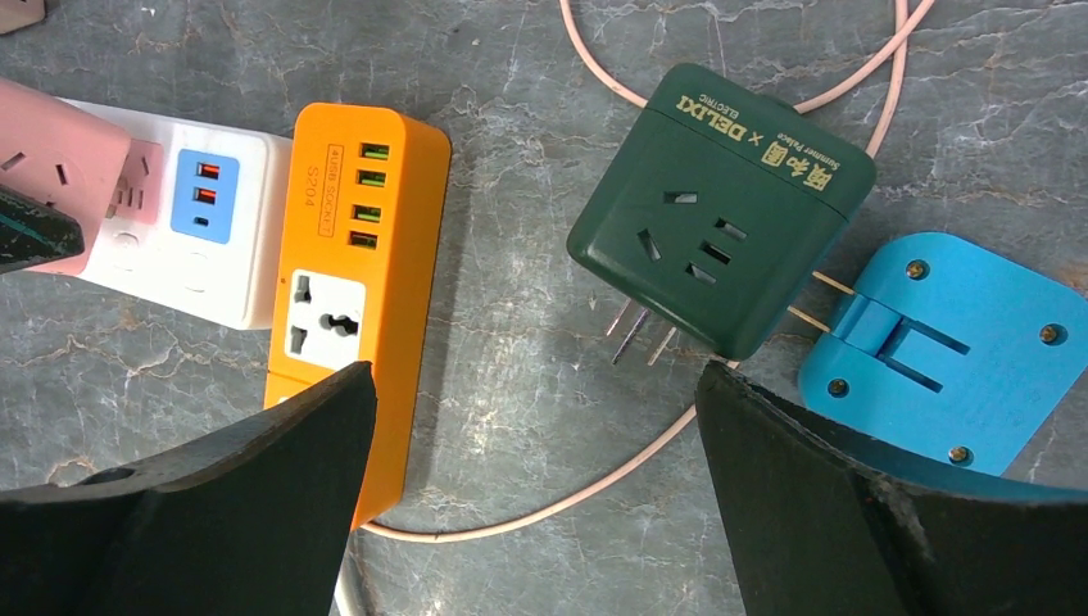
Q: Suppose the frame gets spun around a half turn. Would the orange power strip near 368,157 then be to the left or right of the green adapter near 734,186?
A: right
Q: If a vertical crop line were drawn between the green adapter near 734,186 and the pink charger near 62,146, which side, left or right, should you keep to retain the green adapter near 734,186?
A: right
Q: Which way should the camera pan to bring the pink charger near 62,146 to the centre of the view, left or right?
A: left
